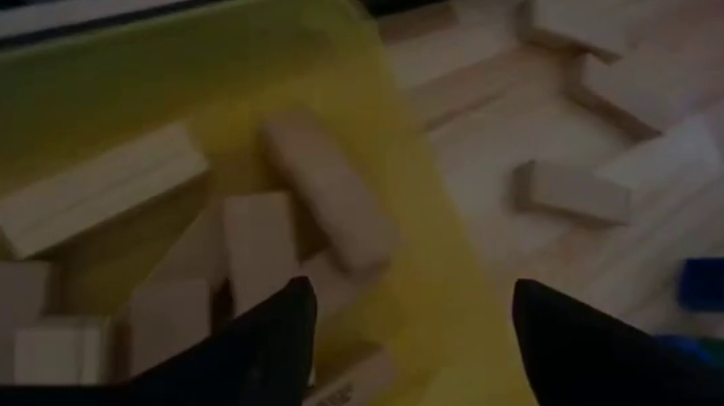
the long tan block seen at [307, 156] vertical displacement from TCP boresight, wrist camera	Up by 20 mm
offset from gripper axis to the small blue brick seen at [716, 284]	Right by 205 mm / down by 74 mm
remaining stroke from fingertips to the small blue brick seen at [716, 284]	151 mm
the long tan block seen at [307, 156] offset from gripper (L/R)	Left by 42 mm
